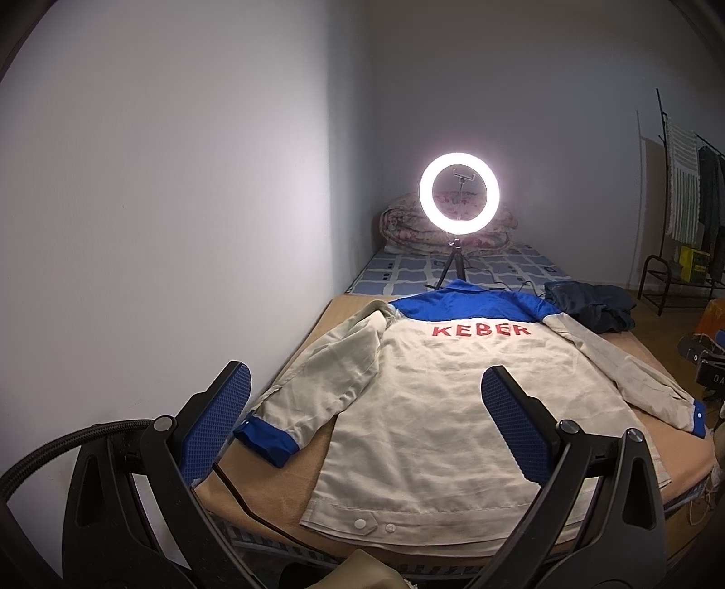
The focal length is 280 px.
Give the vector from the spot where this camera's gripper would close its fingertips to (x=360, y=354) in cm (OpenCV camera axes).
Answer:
(-0.7, 10.9, 45.3)

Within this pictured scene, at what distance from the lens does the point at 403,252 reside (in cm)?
154.8

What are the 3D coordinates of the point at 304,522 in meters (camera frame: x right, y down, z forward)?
(-0.076, 0.301, 0.253)

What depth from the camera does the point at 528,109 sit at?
55.20 inches

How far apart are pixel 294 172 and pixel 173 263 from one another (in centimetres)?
42.3

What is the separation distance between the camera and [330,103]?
819 millimetres

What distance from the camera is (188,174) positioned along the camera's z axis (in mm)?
313

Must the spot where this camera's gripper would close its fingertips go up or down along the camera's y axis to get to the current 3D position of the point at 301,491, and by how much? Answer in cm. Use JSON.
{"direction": "down", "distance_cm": 25.8}

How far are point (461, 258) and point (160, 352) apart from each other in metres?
0.90

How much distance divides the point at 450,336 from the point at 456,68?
183.9cm

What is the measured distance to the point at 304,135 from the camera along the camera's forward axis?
66.1cm

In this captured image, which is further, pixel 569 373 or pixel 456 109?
pixel 456 109

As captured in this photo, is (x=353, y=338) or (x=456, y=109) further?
(x=456, y=109)

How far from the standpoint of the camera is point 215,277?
39.7 centimetres

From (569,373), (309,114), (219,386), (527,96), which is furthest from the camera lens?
(527,96)

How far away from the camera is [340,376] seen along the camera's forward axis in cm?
54.5

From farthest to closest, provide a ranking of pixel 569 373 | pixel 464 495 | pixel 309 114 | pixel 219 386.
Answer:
pixel 309 114, pixel 569 373, pixel 464 495, pixel 219 386

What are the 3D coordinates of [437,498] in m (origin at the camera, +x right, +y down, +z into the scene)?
(0.099, 0.285, 0.284)

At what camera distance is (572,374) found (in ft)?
1.53

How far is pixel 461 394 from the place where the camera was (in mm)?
479

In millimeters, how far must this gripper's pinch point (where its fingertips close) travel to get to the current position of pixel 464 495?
321

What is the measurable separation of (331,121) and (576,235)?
1.94 metres

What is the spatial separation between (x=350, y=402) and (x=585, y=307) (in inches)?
27.27

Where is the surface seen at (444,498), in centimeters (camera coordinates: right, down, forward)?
(10.9, 28.5, 28.2)

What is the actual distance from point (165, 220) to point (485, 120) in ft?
6.37

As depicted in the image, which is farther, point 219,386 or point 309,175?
point 309,175

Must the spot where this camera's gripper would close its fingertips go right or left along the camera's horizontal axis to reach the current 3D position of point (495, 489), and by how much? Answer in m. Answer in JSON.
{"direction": "right", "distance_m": 0.184}
